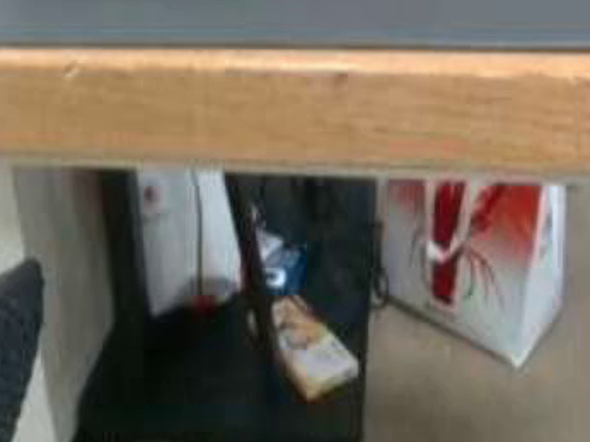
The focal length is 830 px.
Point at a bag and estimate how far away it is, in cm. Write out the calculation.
Position in the image: (469, 243)
Opposite edges: (384, 273), (561, 273)
Span in pixels = 561 - 384 = 177 px
True span ≈ 30.3 cm
Distance from the camera = focal length * true span / span in pixels = 830 * 30.3 / 177 = 142.1 cm
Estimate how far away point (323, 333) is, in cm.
129.1
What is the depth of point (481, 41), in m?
0.224
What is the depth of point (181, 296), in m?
1.345
